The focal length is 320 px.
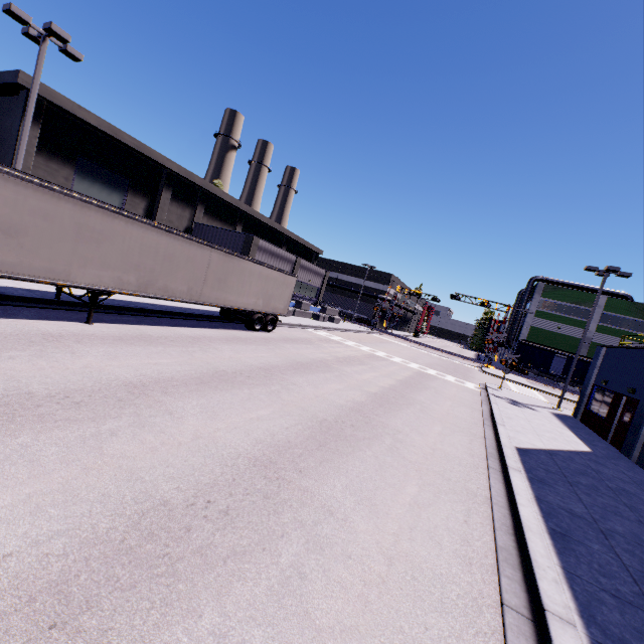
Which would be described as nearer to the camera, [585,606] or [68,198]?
[585,606]

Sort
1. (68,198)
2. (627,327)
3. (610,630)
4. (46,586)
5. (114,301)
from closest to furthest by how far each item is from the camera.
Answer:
(46,586) → (610,630) → (68,198) → (114,301) → (627,327)

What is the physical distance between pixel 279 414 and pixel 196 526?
4225mm

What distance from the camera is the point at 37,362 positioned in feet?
23.2

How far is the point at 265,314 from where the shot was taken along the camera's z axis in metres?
19.9

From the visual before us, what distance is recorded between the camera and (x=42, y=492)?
12.5 feet

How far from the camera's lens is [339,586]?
12.3ft

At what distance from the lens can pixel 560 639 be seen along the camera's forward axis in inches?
140

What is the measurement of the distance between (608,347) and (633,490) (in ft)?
44.9

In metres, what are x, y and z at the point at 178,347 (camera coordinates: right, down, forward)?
(-5.07, 0.91, 11.38)

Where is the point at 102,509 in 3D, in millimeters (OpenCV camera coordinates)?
(-2610, 2228, 3822)

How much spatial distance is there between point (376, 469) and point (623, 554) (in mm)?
4477

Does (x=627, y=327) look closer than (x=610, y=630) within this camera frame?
No

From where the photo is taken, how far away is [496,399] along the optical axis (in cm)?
1881

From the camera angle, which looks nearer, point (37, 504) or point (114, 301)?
point (37, 504)

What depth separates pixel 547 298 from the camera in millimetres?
51031

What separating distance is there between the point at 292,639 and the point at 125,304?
595 inches

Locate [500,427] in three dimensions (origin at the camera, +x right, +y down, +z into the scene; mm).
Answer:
(6886, 4054, 12414)

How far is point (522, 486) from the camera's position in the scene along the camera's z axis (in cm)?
739

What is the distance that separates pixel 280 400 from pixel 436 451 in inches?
177

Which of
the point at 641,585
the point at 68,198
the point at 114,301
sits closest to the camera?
the point at 641,585

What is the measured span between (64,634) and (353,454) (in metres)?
5.38

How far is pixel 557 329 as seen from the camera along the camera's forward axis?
50.2 metres
